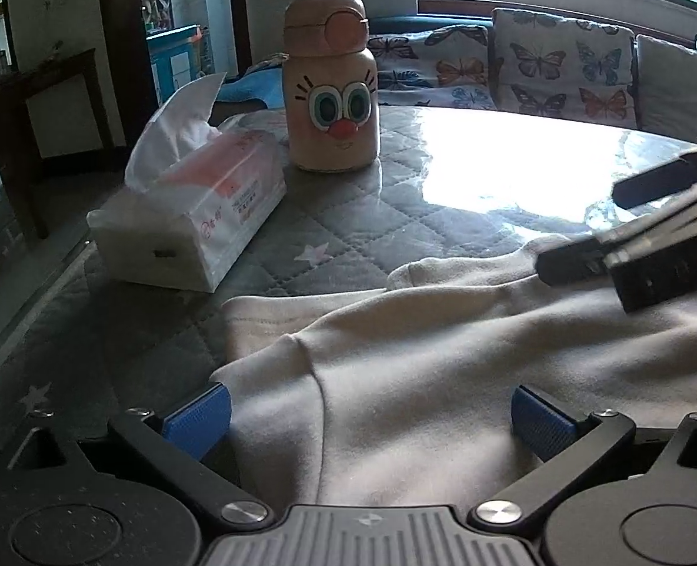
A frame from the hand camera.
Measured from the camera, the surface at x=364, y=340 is 17.8 cm away.
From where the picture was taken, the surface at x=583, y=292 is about 19.8 cm away.
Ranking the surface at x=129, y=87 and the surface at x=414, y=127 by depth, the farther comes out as the surface at x=129, y=87.
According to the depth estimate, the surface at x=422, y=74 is 150.4 cm from the camera.
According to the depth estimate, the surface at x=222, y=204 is 24.5 cm from the camera.
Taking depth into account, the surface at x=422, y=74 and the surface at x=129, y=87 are 167.2 cm apart.
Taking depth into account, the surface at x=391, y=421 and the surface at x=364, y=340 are 4.1 cm apart.
